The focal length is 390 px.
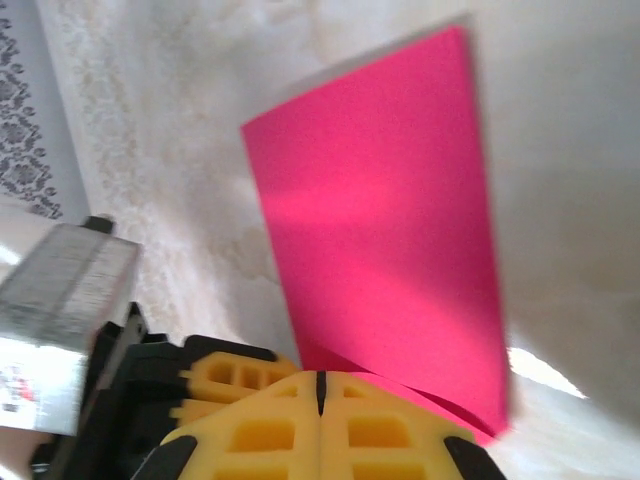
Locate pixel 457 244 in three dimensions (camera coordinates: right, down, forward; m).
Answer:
(0.034, 0.000, 0.099)

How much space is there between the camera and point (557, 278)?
0.082 meters

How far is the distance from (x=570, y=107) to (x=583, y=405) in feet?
0.203

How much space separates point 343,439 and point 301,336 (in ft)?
0.362

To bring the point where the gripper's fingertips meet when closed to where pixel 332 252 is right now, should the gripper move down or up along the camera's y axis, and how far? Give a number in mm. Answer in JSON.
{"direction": "up", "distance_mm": 32}

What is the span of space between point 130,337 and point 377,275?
114 mm

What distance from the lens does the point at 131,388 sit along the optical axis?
142 millimetres

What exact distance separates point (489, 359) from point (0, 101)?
0.713 meters

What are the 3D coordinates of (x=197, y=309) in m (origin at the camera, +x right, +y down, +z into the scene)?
(-0.088, 0.047, 0.283)

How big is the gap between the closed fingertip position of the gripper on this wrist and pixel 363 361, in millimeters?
50

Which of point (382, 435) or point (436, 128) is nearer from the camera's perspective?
point (382, 435)

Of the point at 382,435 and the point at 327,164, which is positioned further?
the point at 327,164

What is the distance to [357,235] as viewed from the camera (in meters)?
0.127

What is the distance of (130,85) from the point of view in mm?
285

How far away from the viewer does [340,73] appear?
117 millimetres

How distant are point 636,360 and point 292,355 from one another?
0.135 m

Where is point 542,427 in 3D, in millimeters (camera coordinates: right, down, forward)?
(53, 43, 92)

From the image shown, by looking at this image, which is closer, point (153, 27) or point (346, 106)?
point (346, 106)

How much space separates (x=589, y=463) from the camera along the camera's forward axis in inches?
3.37

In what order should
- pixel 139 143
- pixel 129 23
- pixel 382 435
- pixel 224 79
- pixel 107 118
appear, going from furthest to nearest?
pixel 107 118, pixel 139 143, pixel 129 23, pixel 224 79, pixel 382 435

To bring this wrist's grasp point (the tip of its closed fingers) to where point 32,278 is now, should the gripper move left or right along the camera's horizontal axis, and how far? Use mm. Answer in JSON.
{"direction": "left", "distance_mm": 71}

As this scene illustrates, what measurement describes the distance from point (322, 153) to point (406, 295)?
2.12 inches

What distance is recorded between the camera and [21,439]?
0.414 ft

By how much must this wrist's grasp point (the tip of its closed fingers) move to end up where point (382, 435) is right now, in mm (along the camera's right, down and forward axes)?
(11, 0, -22)

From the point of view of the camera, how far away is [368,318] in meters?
0.133

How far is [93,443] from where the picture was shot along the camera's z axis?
123 millimetres

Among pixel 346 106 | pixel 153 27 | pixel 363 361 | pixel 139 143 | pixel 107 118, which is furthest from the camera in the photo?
pixel 107 118
